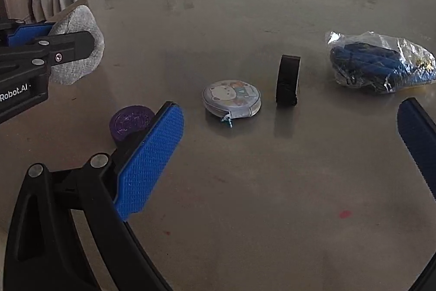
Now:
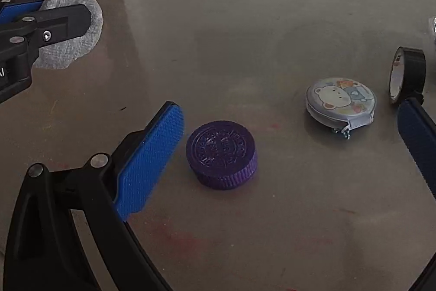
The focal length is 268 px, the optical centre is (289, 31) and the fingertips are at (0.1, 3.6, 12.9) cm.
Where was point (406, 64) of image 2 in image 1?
[282, 68]
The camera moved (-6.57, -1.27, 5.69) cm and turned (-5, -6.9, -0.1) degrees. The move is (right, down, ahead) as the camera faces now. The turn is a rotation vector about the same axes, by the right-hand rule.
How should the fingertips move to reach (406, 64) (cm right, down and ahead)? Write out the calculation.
Same point in image 1: (282, 68)
Lens distortion: too large to triangulate
Estimated depth ≈ 18.5 cm
Right of the camera ≈ 8.7 cm
Down from the camera ≈ 2.4 cm
From the fingertips = (right, down, depth) - fingertips = (8.7, 2.4, 18.5) - (0.1, 3.6, 12.9) = (8.6, -1.2, 5.6) cm
Between the fingers? no
